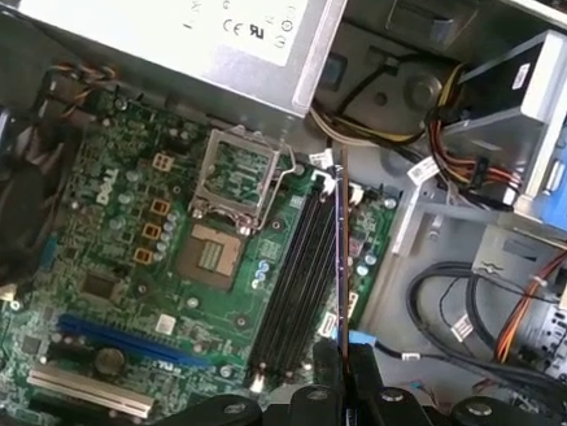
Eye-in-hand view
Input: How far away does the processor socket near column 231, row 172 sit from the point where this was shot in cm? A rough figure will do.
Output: 37 centimeters
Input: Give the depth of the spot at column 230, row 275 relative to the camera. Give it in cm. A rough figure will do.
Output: 37 centimeters
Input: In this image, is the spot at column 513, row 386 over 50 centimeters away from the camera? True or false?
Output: False
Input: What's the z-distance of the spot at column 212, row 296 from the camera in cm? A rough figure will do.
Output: 38 centimeters
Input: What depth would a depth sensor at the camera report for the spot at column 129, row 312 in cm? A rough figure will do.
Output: 37 centimeters
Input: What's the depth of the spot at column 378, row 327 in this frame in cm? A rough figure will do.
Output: 40 centimeters
